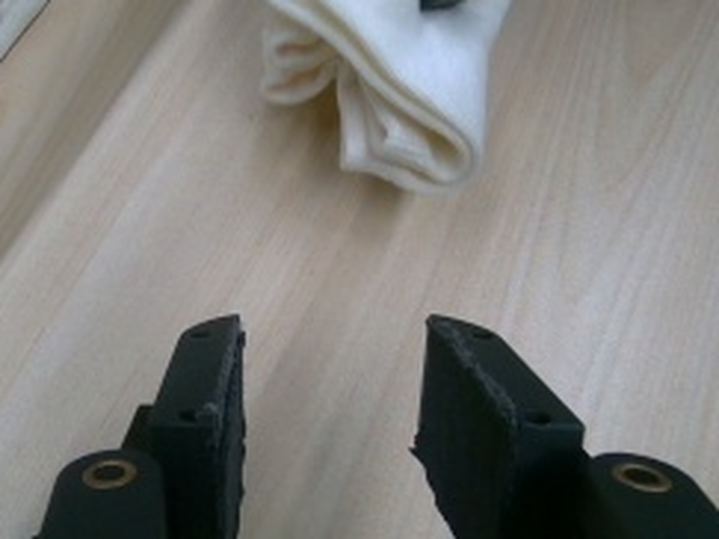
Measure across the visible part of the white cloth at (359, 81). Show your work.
Real size ≈ 5.6 cm
Edges: (264, 81), (486, 81)
Size in the image = 486 − 264 = 222 px
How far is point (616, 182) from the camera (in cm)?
18.4
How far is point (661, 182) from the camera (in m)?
0.185
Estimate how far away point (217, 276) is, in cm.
16.8
